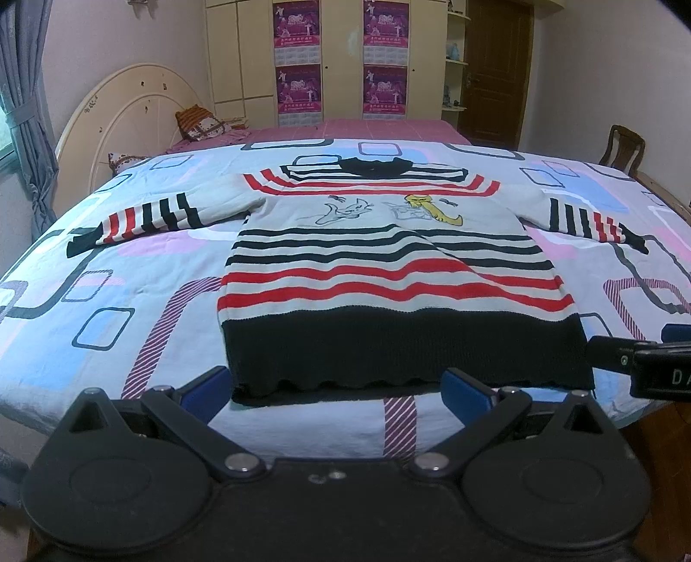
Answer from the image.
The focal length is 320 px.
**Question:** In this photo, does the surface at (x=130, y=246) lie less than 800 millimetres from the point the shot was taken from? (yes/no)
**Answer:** yes

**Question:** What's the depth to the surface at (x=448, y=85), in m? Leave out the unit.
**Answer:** 2.643

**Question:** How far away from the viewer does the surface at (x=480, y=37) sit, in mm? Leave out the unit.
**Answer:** 2292

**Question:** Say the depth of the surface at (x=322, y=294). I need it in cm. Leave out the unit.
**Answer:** 33.8

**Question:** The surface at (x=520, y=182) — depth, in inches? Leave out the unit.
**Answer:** 25.0

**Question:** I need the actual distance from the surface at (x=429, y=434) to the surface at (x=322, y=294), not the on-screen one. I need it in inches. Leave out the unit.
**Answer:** 7.1

